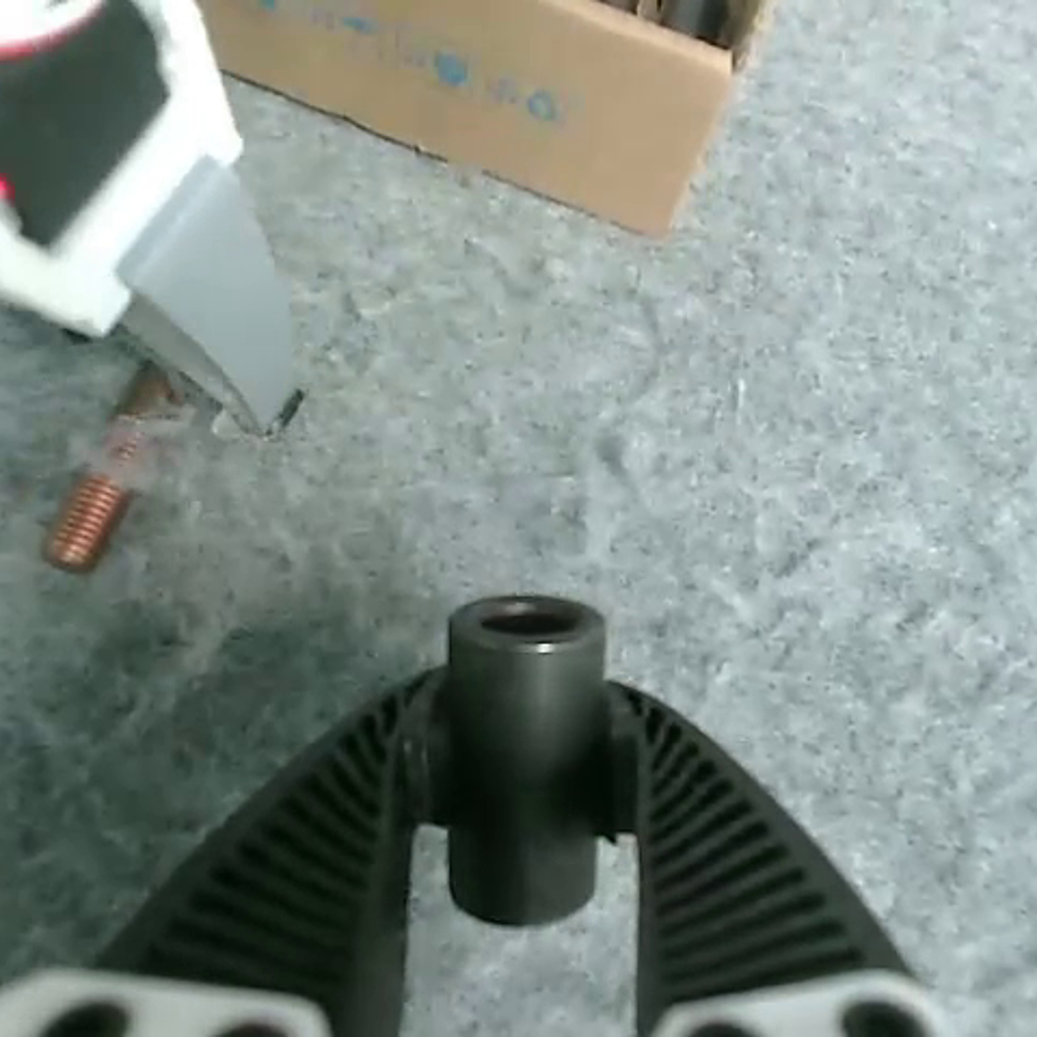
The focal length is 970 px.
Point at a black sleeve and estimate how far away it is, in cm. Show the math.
Location: (523, 770)
Edge pixels: (521, 594), (537, 922)
Apparent size = sqrt((537 - 521)**2 + (922 - 594)**2) = 328 px
Real size ~ 3.9 cm
Depth = focal length * real size / apparent size = 970 * 3.9 / 328 = 11.5 cm
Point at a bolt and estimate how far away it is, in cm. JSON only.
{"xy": [100, 500], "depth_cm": 17.7}
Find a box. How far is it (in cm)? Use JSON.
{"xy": [506, 98], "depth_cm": 22.4}
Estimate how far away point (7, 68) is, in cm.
10.6
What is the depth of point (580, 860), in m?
0.115
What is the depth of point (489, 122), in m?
0.230
